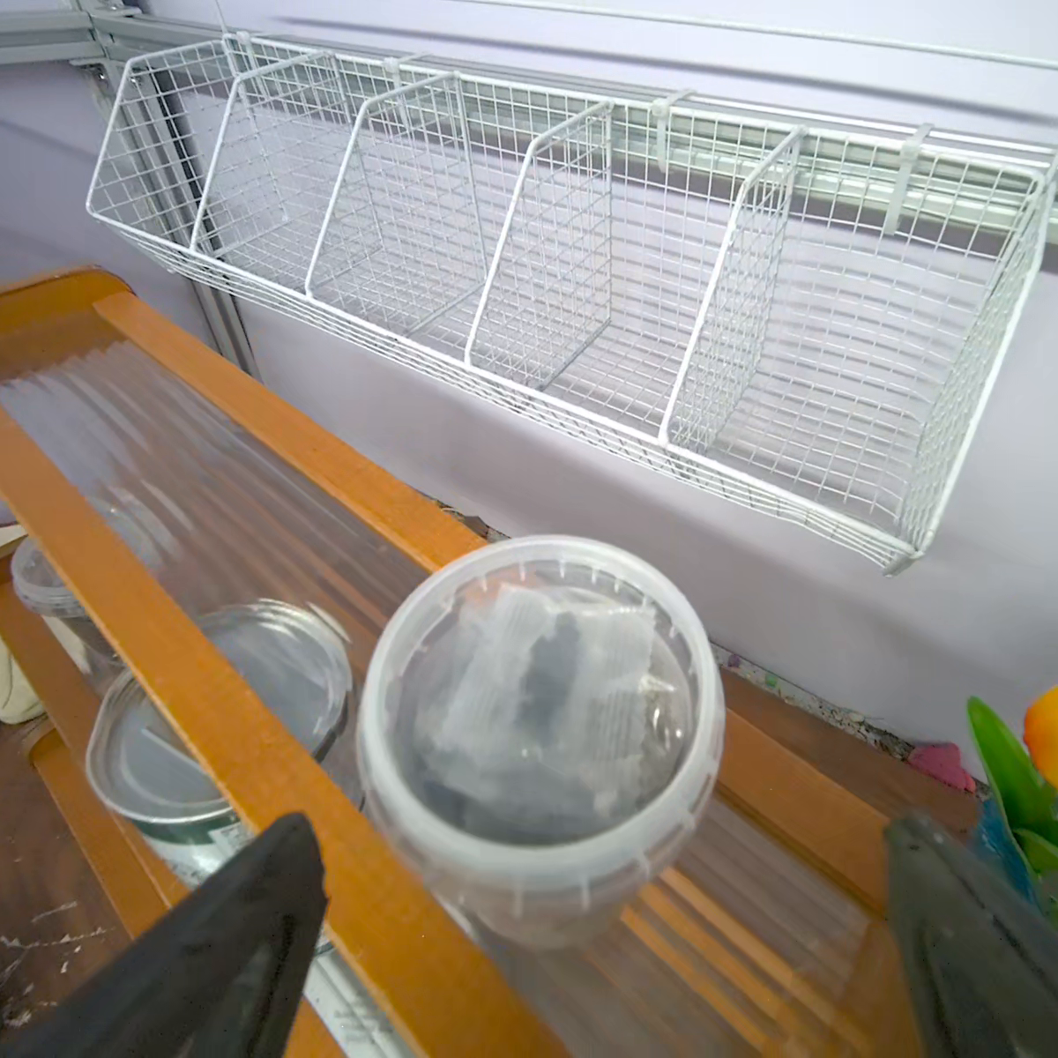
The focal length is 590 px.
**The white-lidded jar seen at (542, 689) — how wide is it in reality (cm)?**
About 6.7 centimetres.

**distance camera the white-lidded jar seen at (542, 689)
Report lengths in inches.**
About 4.3 inches.

